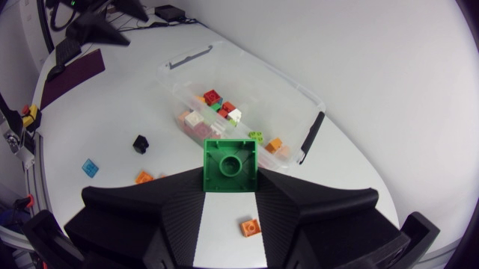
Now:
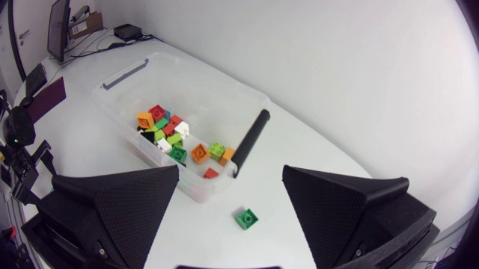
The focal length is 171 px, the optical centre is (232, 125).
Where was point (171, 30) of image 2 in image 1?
[217, 17]
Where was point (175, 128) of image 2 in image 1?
[228, 113]
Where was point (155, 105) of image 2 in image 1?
[210, 90]
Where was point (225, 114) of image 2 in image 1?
[280, 109]
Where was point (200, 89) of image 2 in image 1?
[260, 82]
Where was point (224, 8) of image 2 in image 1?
[276, 7]
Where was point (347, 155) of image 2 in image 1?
[368, 162]
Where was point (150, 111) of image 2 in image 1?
[205, 94]
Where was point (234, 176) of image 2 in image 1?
[300, 163]
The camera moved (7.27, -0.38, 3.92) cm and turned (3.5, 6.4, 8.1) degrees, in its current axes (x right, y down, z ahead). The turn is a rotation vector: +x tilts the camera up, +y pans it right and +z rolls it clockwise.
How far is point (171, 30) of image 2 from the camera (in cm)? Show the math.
Match in image 1: (217, 17)
Lens distortion: too large to triangulate
Depth by eye ≈ 71.7 cm
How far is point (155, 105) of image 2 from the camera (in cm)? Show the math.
Match in image 1: (210, 90)
Lens distortion: too large to triangulate
Depth by eye ≈ 39.8 cm
